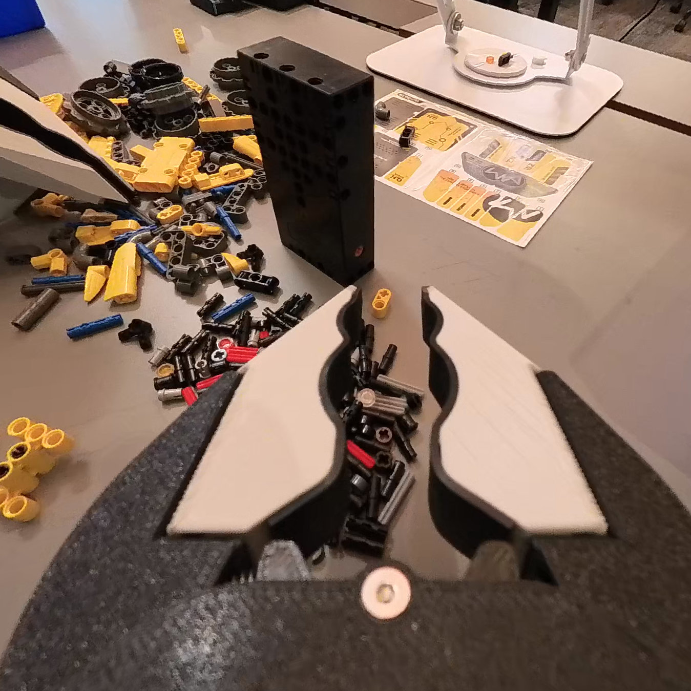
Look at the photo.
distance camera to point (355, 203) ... 7.7 inches.
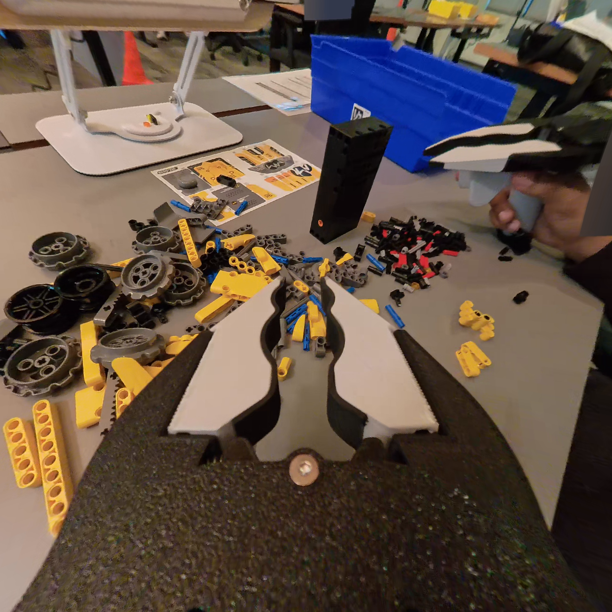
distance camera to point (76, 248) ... 8.3 inches.
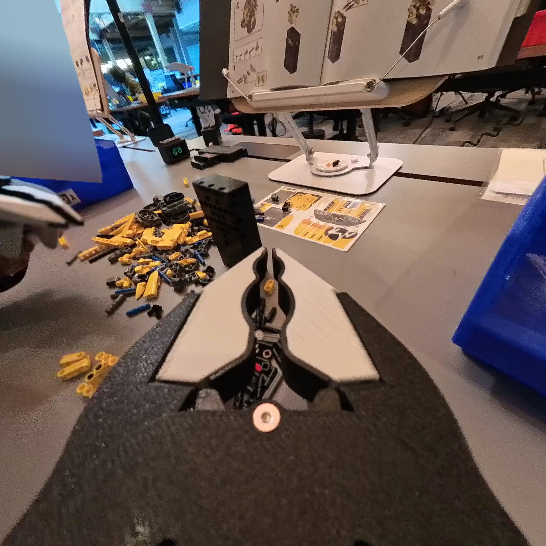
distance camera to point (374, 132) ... 14.7 inches.
